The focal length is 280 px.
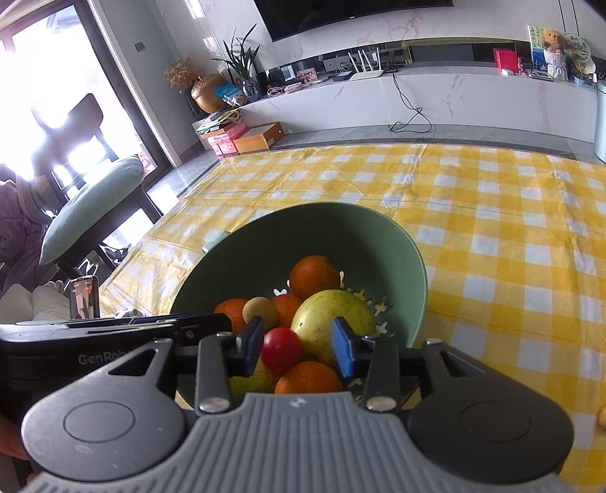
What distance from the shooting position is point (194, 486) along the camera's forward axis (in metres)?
0.03

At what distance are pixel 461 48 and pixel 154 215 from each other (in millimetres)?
1799

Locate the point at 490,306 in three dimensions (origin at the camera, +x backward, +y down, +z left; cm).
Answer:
(-20.3, 4.4, -16.6)

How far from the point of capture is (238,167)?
61.9cm

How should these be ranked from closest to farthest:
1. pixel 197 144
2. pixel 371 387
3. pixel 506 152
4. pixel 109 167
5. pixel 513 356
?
1. pixel 371 387
2. pixel 513 356
3. pixel 506 152
4. pixel 109 167
5. pixel 197 144

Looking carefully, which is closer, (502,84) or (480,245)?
(480,245)

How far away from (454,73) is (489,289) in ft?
4.72

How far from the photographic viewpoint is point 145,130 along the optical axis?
220.2 cm

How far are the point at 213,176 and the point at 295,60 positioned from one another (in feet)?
5.26

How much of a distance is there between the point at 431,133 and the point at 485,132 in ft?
1.00

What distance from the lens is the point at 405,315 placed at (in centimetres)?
19.6

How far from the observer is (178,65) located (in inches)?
73.49

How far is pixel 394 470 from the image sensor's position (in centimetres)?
3.7

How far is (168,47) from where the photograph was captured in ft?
6.42

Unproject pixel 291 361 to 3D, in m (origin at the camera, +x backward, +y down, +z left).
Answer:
(-0.167, 0.066, 0.004)

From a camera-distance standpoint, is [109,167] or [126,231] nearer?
[109,167]

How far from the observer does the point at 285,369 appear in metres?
0.17

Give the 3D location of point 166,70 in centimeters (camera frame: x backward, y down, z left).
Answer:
(-188.9, -160.4, 115.0)

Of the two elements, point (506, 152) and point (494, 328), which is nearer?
point (494, 328)

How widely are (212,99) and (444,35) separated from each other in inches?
69.08

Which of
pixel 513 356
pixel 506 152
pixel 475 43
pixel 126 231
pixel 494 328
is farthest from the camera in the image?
pixel 126 231

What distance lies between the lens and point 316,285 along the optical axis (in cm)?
24.1

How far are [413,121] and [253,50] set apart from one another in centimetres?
129.5
